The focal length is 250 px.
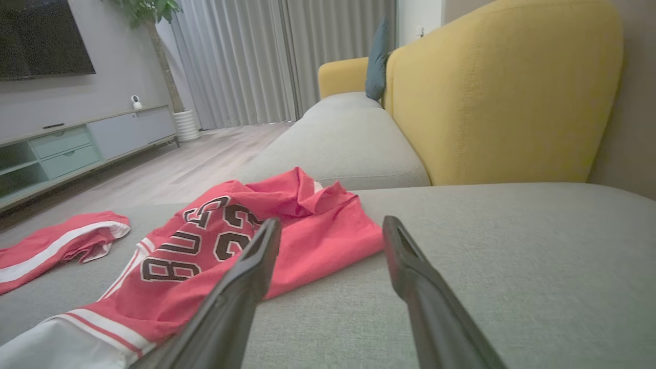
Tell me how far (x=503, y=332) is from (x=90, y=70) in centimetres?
337.0

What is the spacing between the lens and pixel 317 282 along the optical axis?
259 millimetres

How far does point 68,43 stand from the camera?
6.624ft

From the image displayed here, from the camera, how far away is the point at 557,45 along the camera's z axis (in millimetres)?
416

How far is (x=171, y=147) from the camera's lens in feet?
9.883

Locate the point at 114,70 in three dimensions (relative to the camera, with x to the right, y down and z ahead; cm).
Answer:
(-224.4, -140.2, 253.7)

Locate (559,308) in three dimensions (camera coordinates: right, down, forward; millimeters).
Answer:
(195, 88, 205)

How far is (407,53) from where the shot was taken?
109.6 centimetres

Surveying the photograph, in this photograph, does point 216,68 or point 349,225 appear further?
point 216,68

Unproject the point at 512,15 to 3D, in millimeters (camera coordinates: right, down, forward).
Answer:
(322, -332, 422)

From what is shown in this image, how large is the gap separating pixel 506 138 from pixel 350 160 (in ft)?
1.157

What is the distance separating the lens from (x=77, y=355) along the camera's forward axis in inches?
8.03

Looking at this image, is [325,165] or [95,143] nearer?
[325,165]

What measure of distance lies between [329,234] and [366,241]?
0.057m

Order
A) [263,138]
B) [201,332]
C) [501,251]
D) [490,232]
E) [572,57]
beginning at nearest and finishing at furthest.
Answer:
[201,332] → [501,251] → [490,232] → [572,57] → [263,138]

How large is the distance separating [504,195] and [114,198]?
2.202 meters

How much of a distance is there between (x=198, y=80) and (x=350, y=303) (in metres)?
4.385

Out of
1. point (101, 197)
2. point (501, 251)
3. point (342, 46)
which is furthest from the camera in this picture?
point (342, 46)

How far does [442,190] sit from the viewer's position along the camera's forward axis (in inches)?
16.95

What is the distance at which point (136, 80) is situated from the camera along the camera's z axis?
2812mm

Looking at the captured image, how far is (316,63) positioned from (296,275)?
3.727 metres

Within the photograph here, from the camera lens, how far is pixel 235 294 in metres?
0.074
